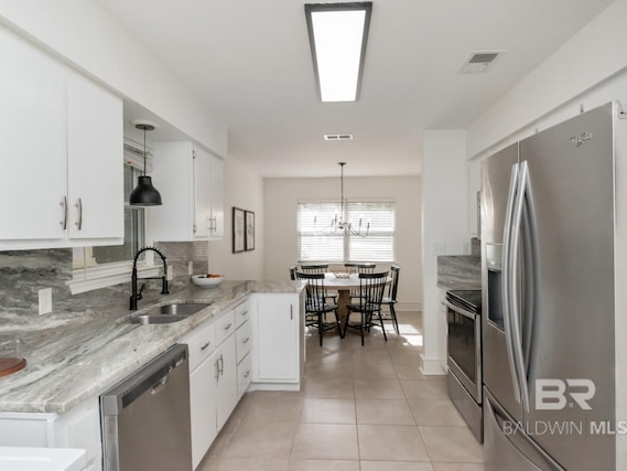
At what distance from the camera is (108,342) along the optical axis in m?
1.66

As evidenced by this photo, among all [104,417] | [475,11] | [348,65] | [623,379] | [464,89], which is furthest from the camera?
[464,89]

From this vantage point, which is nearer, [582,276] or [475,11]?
[582,276]

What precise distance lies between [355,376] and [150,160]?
2687mm

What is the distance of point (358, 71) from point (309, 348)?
130 inches

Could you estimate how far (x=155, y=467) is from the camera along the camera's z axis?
1.50m

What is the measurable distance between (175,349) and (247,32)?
165 centimetres

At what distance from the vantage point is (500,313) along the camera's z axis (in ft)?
5.79

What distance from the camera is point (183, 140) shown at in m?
2.73

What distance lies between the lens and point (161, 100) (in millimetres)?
2191

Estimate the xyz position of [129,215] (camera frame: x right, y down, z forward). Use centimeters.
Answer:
(-134, -14, 260)

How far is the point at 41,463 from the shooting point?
84 cm

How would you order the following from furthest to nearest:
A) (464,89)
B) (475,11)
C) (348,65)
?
(464,89) → (348,65) → (475,11)

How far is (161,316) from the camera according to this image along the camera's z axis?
2355mm

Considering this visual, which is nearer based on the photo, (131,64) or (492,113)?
(131,64)

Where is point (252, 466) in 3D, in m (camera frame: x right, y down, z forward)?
(-0.37, 1.39, 2.14)

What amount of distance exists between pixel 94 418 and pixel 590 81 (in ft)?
8.58

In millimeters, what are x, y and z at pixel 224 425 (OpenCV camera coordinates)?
(-634, 1350, 2528)

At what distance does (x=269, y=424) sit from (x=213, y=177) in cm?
208

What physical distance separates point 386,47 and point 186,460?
2.45 m

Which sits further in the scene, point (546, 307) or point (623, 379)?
point (546, 307)

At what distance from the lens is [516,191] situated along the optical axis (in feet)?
4.69

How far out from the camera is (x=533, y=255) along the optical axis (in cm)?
134
